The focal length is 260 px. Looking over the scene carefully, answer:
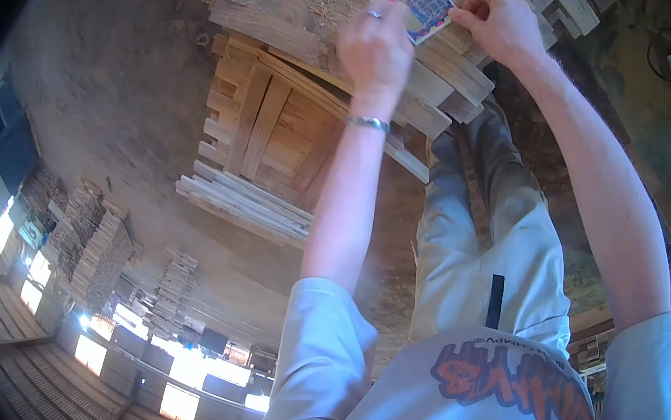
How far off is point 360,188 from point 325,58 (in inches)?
7.86

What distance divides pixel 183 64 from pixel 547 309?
1.522 metres

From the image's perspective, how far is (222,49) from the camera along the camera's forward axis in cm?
44.3

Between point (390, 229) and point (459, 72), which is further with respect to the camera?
point (390, 229)

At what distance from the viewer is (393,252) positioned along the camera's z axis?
1.612m

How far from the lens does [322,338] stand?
222mm

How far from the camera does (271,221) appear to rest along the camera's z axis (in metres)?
0.675

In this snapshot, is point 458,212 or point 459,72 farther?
point 458,212

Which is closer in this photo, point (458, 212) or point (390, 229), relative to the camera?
point (458, 212)

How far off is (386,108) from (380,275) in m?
1.702

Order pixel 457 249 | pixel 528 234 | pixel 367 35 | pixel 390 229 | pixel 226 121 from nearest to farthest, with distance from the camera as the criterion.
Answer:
pixel 367 35 → pixel 528 234 → pixel 457 249 → pixel 226 121 → pixel 390 229

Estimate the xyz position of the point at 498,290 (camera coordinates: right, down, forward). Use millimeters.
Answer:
(277, 137, 369)

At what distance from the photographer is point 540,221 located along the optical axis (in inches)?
15.59

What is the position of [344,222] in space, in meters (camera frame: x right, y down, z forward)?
(0.009, 0.014, 0.280)

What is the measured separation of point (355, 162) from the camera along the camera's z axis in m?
0.282

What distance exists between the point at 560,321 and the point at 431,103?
42.3cm

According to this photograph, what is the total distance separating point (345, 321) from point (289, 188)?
514 mm

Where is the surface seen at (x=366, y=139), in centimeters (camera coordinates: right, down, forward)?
(3.3, -7.9, 28.1)

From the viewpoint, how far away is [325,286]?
26.5 centimetres

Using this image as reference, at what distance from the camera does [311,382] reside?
7.50 inches

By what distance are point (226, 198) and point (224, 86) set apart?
29.3 cm

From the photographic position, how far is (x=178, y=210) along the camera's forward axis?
1.999 m

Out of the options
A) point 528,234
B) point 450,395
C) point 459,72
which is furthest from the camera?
point 528,234
